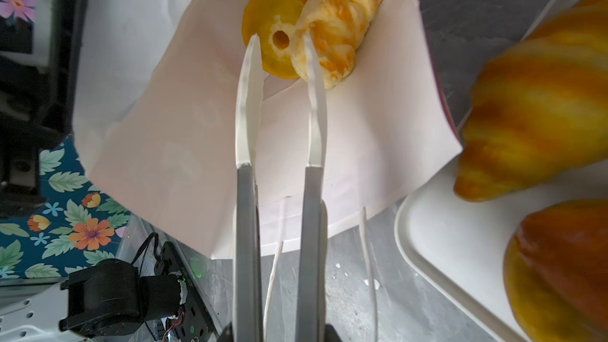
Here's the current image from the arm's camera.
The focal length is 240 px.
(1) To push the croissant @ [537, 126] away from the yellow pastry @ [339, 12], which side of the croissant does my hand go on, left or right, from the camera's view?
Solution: left
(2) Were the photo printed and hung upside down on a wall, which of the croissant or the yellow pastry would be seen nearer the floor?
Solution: the yellow pastry
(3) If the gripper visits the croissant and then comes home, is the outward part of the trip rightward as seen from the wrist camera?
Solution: yes
